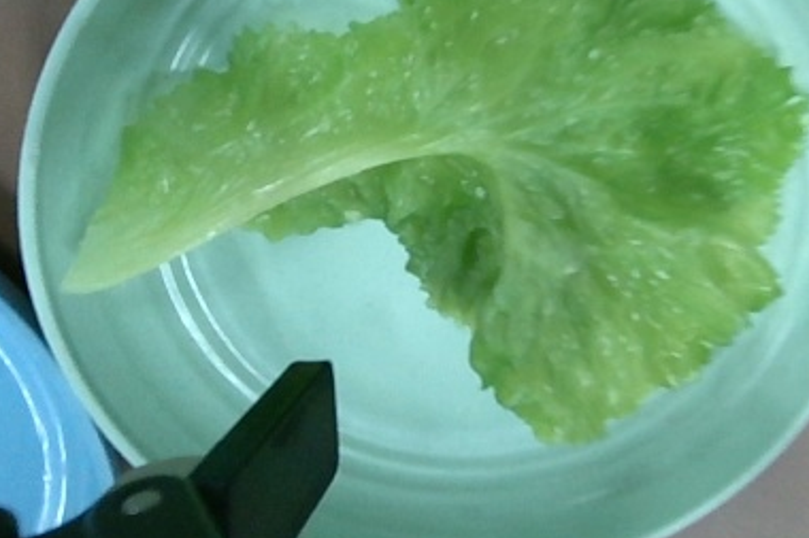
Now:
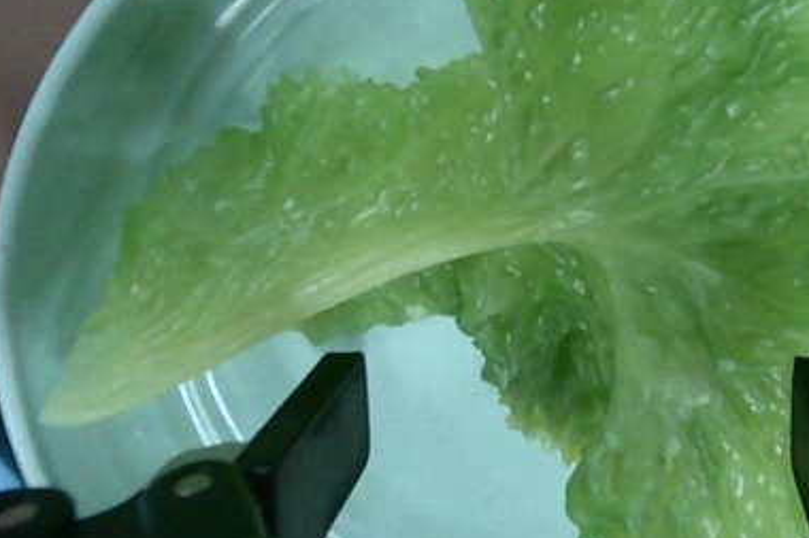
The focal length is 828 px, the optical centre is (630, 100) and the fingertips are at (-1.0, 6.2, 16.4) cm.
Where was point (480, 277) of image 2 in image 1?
[400, 183]
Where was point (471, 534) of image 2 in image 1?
[399, 399]
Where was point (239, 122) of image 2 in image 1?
[210, 64]
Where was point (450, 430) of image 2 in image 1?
[381, 313]
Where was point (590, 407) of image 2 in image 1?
[490, 287]
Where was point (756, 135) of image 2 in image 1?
[612, 72]
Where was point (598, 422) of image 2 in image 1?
[491, 291]
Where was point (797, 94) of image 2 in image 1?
[645, 42]
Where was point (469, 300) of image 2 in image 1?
[392, 201]
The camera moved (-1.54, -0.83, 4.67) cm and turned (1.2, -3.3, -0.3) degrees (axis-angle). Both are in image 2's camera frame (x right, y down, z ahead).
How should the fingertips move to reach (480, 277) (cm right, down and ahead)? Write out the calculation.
In image 1: (400, 183)
Lens distortion: small
With the camera's turn undone = (400, 183) rotated by (-1.2, 3.3, 0.3) degrees = (450, 198)
Disparity in y = 198 − 277 = -79 px
Pixels from centre = 198 − 100 = 98 px
Depth = (focal length × move down − pixels from centre × move ahead) / disparity = (828 × (-0.83) − 98 × 4.67) / (-79) = (-687.24 − 457.66) / (-79) = -1144.9 / (-79) = 14.5 cm
Right of the camera = (x − centre x) × depth / focal length = (480 − 630) × 14.5 / 828 = -2.6 cm
Down from the camera = (y − centre y) × depth / focal length = (277 − 100) × 14.5 / 828 = 3.1 cm
Offset = (right, down, depth) − fingertips = (-2.6, 3.1, 14.5) − (-1.0, 6.2, 16.4) = (-1.6, -3.1, -1.9) cm
If I closed now, would that point be between the fingertips? no
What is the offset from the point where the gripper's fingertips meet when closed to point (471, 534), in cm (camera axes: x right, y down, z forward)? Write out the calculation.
In image 1: (399, 399)
Lens distortion: small
With the camera's turn undone = (399, 399) rotated by (-1.2, 3.3, 0.3) degrees = (446, 413)
Disparity in y = 413 − 534 = -121 px
Pixels from centre = 413 − 100 = 313 px
Depth = (focal length × move down − pixels from centre × move ahead) / disparity = (828 × (-0.83) − 313 × 4.67) / (-121) = (-687.24 − 1461.71) / (-121) = -2148.95 / (-121) = 17.8 cm
Right of the camera = (x − centre x) × depth / focal length = (471 − 630) × 17.8 / 828 = -3.4 cm
Down from the camera = (y − centre y) × depth / focal length = (534 − 100) × 17.8 / 828 = 9.3 cm
Offset = (right, down, depth) − fingertips = (-3.4, 9.3, 17.8) − (-1.0, 6.2, 16.4) = (-2.4, 3.1, 1.4) cm
If I closed now, would that point be between the fingertips? no
